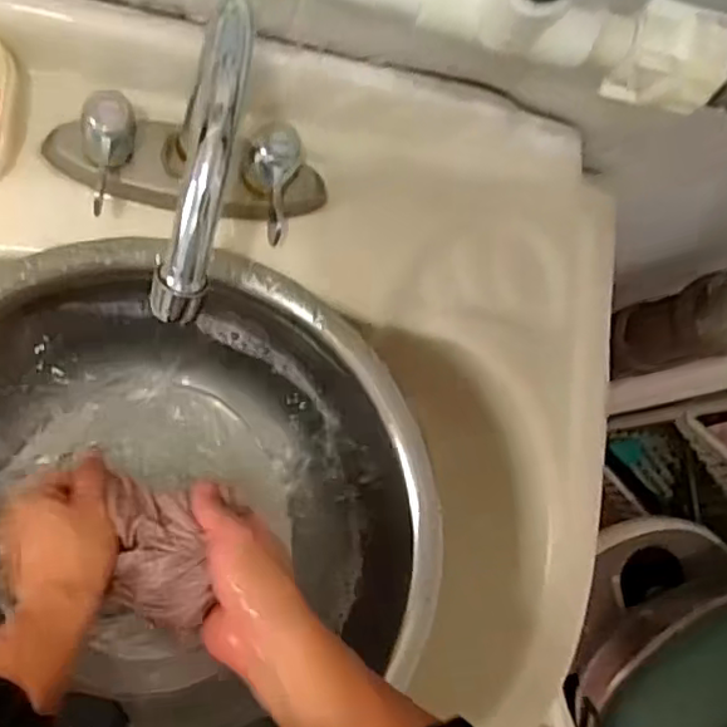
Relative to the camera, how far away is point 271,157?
469mm

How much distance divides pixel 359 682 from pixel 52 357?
29.7cm

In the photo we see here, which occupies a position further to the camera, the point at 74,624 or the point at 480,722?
the point at 480,722

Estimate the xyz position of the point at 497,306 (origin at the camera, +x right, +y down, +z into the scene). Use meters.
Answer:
(0.089, -0.034, 0.563)

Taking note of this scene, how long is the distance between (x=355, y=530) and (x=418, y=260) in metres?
0.197

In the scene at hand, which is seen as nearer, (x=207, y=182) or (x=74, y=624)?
(x=207, y=182)

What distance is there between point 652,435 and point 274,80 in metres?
1.252

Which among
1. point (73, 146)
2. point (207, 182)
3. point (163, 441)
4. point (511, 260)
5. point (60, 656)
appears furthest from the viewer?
point (511, 260)

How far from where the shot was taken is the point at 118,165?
0.459m

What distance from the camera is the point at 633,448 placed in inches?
61.35

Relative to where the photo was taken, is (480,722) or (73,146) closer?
(73,146)

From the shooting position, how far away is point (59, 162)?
46.8 cm

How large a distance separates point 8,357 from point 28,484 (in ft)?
0.290

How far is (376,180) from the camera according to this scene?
1.723 ft

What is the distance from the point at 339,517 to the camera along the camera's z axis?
1.820 ft

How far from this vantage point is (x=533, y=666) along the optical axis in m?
0.548

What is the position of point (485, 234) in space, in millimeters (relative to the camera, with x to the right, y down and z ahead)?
(77, -82, 554)

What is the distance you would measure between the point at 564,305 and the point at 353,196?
6.78 inches

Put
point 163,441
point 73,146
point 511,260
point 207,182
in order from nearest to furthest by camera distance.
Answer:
point 207,182, point 73,146, point 163,441, point 511,260

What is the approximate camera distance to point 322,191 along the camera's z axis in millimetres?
523

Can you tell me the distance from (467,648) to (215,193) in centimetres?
41.8

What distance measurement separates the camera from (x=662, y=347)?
805 mm

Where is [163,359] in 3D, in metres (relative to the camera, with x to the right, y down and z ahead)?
(-0.141, -0.003, 0.507)
